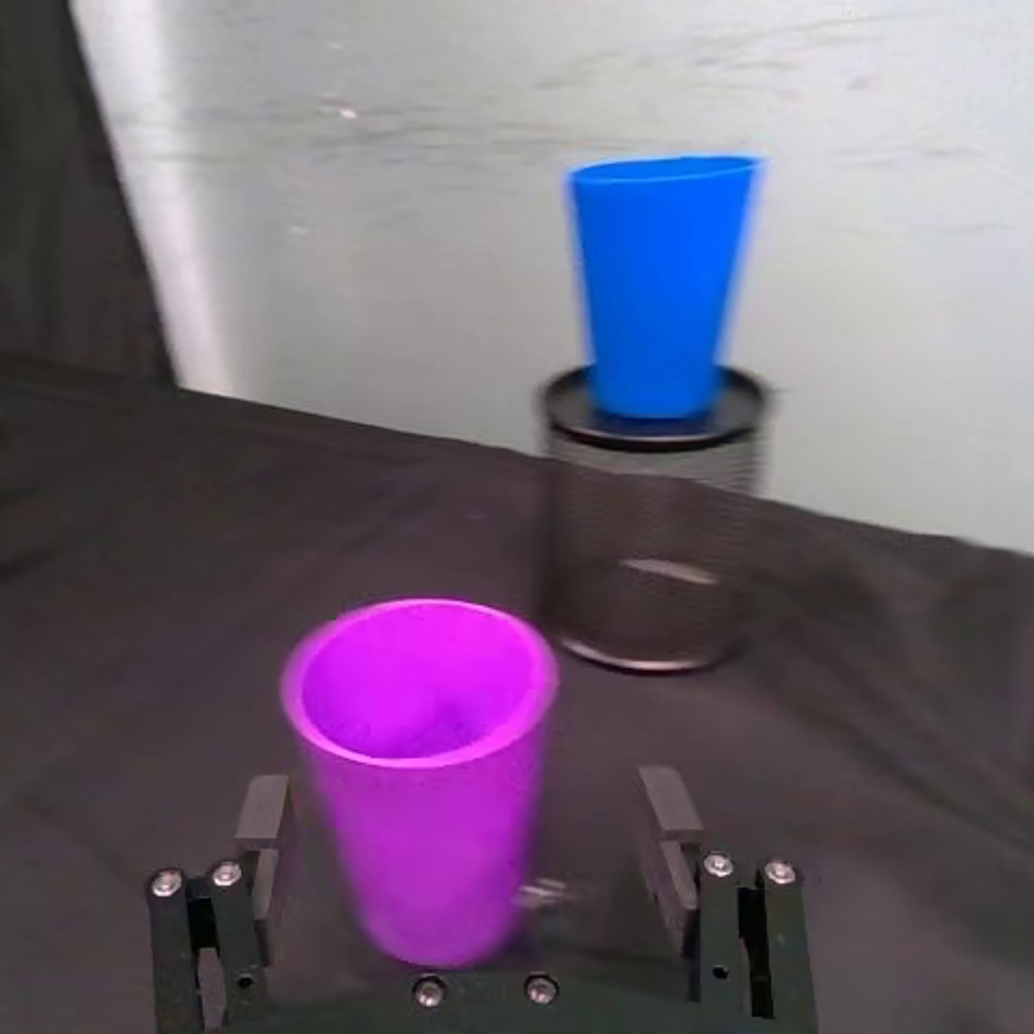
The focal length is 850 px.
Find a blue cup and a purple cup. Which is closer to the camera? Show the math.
Blue cup: pixel (655, 220), depth ≈ 26.3 cm
Purple cup: pixel (416, 701), depth ≈ 23.9 cm
Depths: 23.9 < 26.3
Closer: purple cup
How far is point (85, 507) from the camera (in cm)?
50.2
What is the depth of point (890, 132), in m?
0.578
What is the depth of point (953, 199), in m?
0.573
